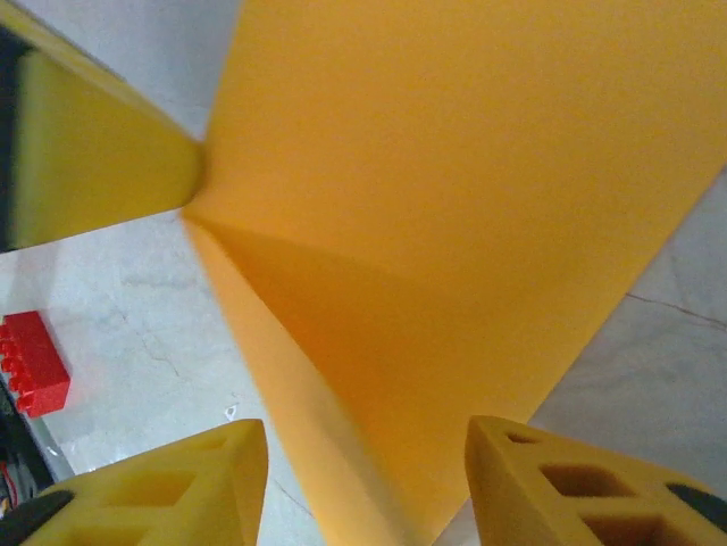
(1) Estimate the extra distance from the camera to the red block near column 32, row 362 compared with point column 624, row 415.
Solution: 0.189 m
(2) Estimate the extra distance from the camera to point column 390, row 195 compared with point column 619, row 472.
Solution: 0.047 m
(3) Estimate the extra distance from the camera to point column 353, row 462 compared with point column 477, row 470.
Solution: 0.050 m
